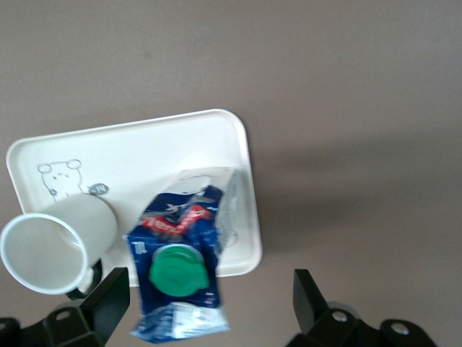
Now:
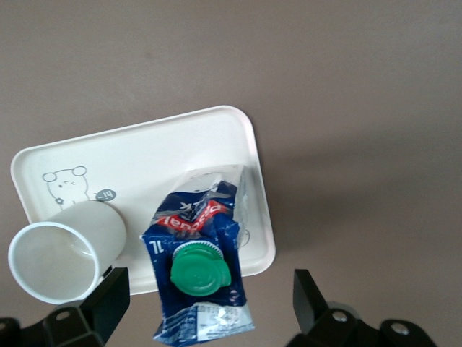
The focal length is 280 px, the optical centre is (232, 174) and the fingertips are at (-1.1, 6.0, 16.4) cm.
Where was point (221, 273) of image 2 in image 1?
[199, 276]
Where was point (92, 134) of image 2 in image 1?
[87, 129]
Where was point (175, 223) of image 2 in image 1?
[159, 224]
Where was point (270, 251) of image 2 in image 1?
[256, 252]
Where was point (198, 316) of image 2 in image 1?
[174, 315]
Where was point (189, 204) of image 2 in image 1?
[176, 206]
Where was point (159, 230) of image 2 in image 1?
[143, 231]
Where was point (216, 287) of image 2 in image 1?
[193, 289]
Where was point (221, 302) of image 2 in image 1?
[197, 303]
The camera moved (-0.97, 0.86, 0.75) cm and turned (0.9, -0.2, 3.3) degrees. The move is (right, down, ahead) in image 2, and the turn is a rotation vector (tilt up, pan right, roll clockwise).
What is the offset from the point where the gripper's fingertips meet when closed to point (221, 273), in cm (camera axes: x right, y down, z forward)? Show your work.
Same point in image 1: (199, 276)
Lens distortion: small
Corrected for the turn = (199, 276) rotated by (-0.9, 0.2, -3.3) degrees = (206, 283)
Shift in x = 206 - 221 = -15 px
Pixels from centre = 206 - 232 = -26 px
Depth = (focal length × move right - pixels from centre × move ahead) / shift = (280 × (-0.97) - (-26) × 0.75) / (-15) = (-271.6 - (-19.5)) / (-15) = -252.1 / (-15) = 16.8 cm
Right of the camera = (x - centre x) × depth / focal length = (221 - 232) × 16.8 / 280 = -0.7 cm
Down from the camera = (y - centre y) × depth / focal length = (273 - 174) × 16.8 / 280 = 5.9 cm
From the fingertips = (right, down, depth) - fingertips = (-0.7, 5.9, 16.8) - (-1.1, 6.0, 16.4) = (0.4, -0.1, 0.4) cm
Between the fingers? yes
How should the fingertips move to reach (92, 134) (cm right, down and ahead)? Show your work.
Same point in image 1: (87, 129)
Lens distortion: small
Corrected for the turn = (87, 129) rotated by (-0.9, 0.2, -3.3) degrees = (86, 142)
Shift in y = 142 - 134 = 8 px, too small to triangulate
Depth by eye ≈ 33.6 cm
Right of the camera ≈ -17.0 cm
Down from the camera ≈ -4.8 cm
From the fingertips = (right, down, depth) - fingertips = (-17.0, -4.8, 33.6) - (-1.1, 6.0, 16.4) = (-15.9, -10.8, 17.2) cm
Between the fingers? no
